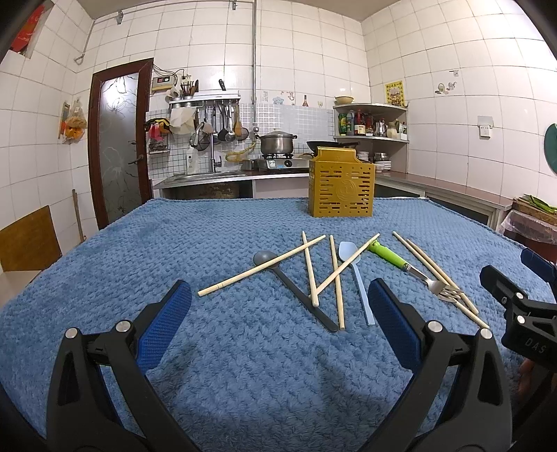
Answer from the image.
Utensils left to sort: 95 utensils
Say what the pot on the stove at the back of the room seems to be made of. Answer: The pot seems to be made of shiny metal.
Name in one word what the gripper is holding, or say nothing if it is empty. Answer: Nothing
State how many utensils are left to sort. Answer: There are 95 utensils left to sort.
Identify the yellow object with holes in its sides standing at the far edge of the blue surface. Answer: It is a yellow perforated basket or holder.
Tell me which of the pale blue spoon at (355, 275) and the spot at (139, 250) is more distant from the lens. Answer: The spot at (139, 250) lies farther out.
